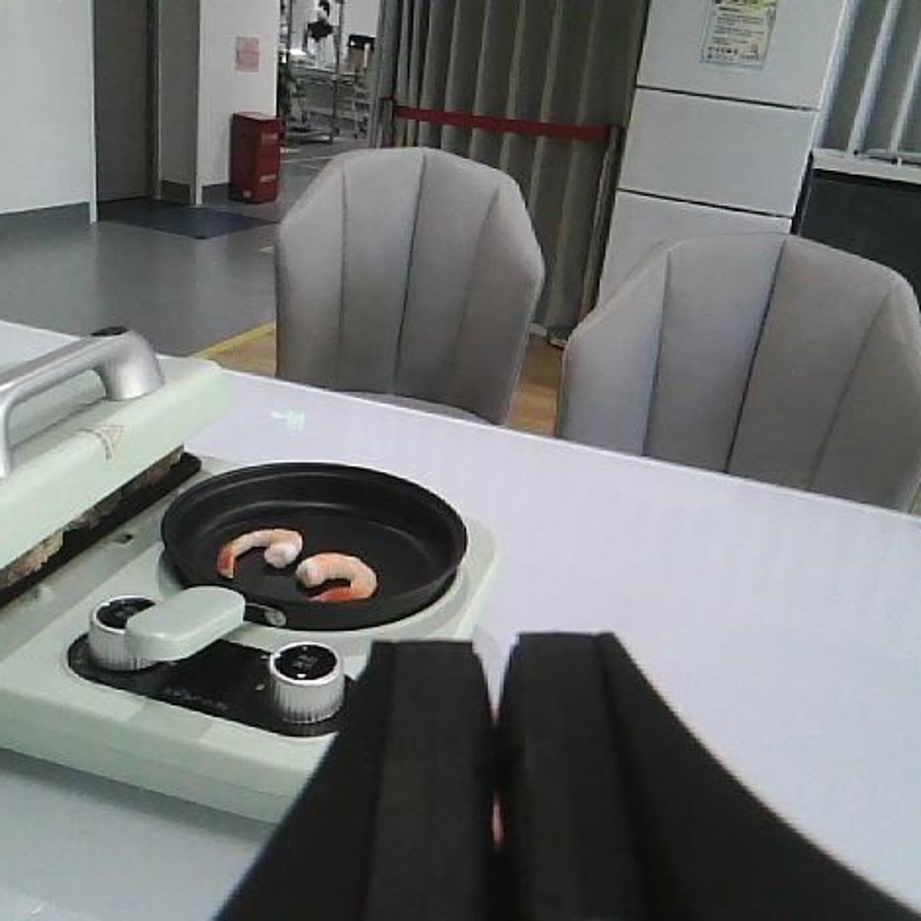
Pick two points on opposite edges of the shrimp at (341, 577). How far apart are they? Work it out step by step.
Real span ≈ 4.1 cm
Edges: (296, 577), (375, 577)
Apparent span = 375 - 296 = 79 px
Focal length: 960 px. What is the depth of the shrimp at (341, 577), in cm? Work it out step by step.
Distance from the camera = focal length · real span / apparent span = 960 · 4.1 / 79 = 49.8 cm
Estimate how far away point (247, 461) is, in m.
0.784
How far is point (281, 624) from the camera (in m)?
0.461
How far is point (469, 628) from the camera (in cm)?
51.6
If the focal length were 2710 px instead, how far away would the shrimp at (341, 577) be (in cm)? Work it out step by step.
Distance from the camera = focal length · real span / apparent span = 2710 · 4.1 / 79 = 140.6 cm
